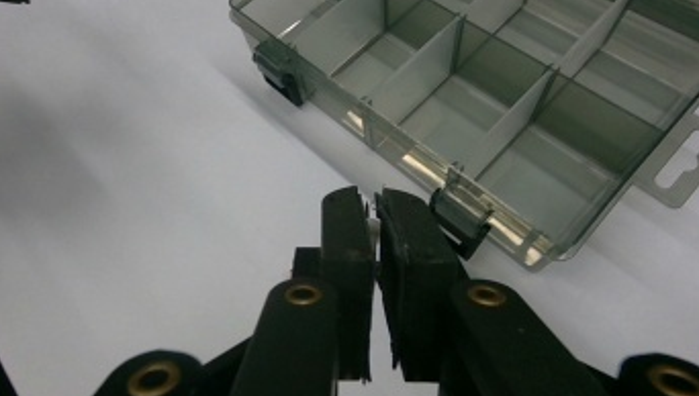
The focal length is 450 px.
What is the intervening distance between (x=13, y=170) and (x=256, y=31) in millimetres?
161

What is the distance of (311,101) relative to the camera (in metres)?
0.239

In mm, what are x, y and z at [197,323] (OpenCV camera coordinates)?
(-69, 57, 198)

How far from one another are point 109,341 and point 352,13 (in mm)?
197

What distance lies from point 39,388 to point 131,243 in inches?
2.91

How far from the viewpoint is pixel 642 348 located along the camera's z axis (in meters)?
0.179

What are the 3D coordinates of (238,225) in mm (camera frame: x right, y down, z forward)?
(-55, 14, 216)

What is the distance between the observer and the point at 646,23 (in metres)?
0.217

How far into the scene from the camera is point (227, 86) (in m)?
0.253

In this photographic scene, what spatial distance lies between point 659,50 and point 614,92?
0.104ft

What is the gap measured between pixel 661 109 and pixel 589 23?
0.060 meters

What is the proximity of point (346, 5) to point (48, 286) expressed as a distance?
202mm

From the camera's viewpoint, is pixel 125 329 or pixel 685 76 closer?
pixel 125 329

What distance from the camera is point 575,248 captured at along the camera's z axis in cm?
15.7

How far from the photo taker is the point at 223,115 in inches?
9.62

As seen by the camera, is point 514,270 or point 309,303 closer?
point 309,303

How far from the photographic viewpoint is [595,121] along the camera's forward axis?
191 mm

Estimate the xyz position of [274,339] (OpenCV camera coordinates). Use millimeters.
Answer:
(-10, 19, 60)

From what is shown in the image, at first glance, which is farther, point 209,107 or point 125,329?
point 209,107

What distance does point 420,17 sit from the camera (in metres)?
0.224

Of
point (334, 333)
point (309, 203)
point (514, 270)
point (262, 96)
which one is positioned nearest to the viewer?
point (334, 333)

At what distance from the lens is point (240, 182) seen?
226 millimetres

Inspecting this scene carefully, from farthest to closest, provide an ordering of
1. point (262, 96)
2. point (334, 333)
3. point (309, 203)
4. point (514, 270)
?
point (262, 96) → point (309, 203) → point (514, 270) → point (334, 333)
